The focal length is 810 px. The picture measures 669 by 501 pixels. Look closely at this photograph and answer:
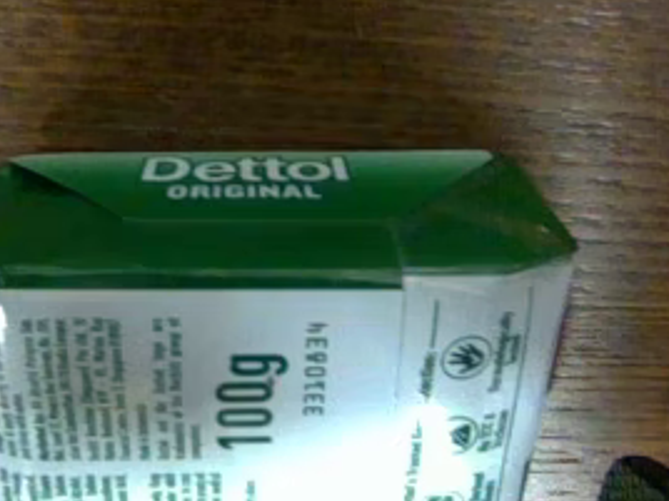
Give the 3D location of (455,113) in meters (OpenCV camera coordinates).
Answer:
(0.013, -0.015, 0.091)

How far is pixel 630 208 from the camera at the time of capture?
9.9 cm

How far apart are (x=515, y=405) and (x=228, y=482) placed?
27 millimetres

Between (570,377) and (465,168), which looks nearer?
(465,168)

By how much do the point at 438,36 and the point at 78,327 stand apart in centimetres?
4.8

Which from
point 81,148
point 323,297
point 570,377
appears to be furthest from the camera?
point 570,377

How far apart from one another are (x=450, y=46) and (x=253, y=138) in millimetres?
23

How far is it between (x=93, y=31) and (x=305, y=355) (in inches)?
1.61

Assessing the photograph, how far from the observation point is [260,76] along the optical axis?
0.09 meters

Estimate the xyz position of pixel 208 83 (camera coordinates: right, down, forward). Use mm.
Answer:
(-14, -18, 86)

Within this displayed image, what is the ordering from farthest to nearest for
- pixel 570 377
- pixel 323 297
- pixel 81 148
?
pixel 570 377, pixel 81 148, pixel 323 297

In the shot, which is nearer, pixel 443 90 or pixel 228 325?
pixel 228 325

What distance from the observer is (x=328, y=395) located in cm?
7.2

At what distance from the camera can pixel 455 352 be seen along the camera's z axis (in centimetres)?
7.1

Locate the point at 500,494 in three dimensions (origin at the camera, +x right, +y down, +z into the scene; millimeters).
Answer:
(16, 23, 82)

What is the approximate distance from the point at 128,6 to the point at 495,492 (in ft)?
0.20

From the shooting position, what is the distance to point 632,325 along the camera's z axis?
4.23 inches

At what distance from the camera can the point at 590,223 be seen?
0.10 metres

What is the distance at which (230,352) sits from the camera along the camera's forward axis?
6.9cm

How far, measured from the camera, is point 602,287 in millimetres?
104

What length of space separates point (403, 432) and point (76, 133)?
47 millimetres

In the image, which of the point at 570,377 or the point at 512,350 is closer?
the point at 512,350

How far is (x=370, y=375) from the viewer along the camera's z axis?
7.1 centimetres
